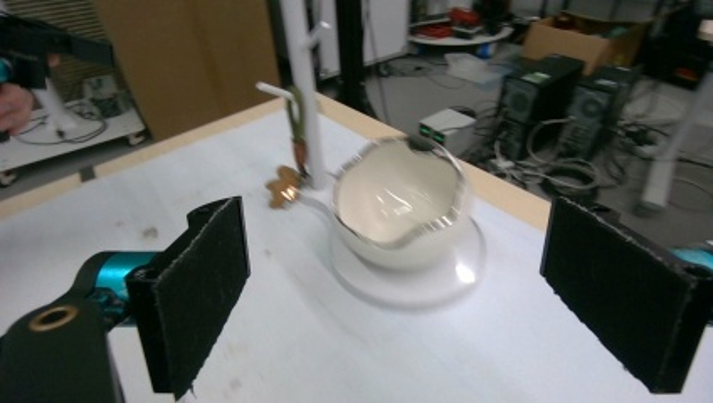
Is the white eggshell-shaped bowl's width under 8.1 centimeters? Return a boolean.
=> false
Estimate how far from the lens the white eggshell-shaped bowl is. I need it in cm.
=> 38.0 centimeters
